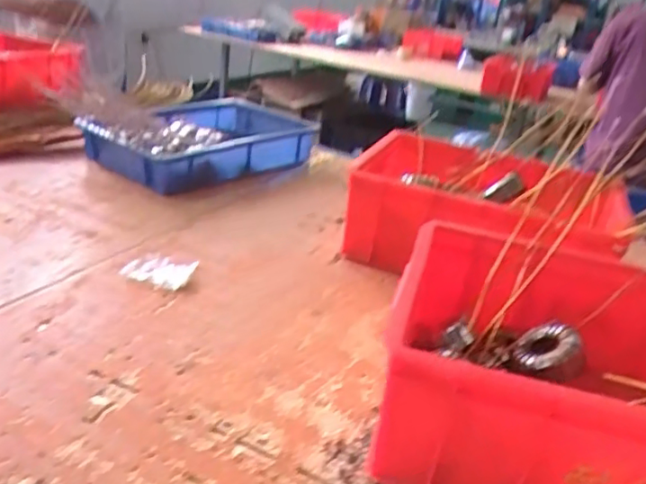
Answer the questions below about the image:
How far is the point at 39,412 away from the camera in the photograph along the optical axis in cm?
56.3

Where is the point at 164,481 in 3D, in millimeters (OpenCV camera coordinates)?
(-136, 205, 510)

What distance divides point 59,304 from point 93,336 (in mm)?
77

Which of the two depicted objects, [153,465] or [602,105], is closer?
[153,465]

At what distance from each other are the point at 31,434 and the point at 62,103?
0.797 meters

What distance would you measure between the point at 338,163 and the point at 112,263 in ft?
1.848

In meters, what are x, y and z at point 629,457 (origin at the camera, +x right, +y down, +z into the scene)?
(0.233, 0.164, 0.454)

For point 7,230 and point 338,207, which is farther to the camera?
point 338,207

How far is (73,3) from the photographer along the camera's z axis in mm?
1408

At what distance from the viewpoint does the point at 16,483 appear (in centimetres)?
49.0

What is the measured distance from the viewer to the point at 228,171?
115.6 centimetres

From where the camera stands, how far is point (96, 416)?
1.861ft

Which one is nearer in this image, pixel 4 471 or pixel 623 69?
pixel 4 471

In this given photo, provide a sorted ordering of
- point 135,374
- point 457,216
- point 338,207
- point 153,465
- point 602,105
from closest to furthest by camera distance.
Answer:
point 153,465 → point 135,374 → point 457,216 → point 338,207 → point 602,105

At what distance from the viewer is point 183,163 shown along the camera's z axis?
1070 millimetres

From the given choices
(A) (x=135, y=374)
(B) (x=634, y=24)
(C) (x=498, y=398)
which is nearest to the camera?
(C) (x=498, y=398)

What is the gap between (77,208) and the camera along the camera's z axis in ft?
3.263

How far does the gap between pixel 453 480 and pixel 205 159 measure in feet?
2.478

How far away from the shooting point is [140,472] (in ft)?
1.683

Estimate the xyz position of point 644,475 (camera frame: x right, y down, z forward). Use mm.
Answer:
(246, 179, 457)

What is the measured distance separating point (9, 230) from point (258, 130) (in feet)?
1.820

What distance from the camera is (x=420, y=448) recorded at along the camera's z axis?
1.677 feet

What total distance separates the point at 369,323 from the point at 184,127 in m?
0.669
